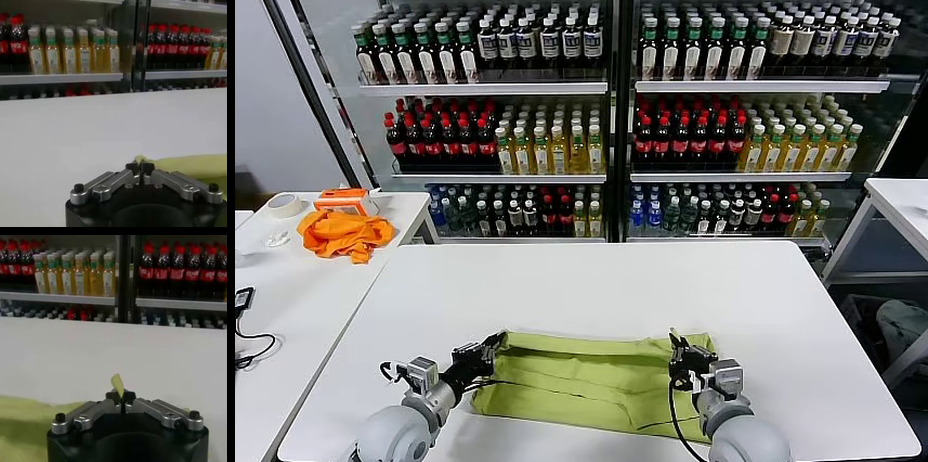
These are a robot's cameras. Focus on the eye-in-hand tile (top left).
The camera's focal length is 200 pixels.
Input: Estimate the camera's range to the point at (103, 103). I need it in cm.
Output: 48.4 cm from the camera.
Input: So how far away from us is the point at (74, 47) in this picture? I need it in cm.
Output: Around 98.5 cm.
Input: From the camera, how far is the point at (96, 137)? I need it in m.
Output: Somewhere near 0.356 m.
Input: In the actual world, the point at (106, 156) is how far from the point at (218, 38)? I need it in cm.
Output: About 117.1 cm apart.
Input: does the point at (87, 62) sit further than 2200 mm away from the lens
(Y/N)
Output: N.
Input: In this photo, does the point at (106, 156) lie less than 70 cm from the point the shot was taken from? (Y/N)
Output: Y.
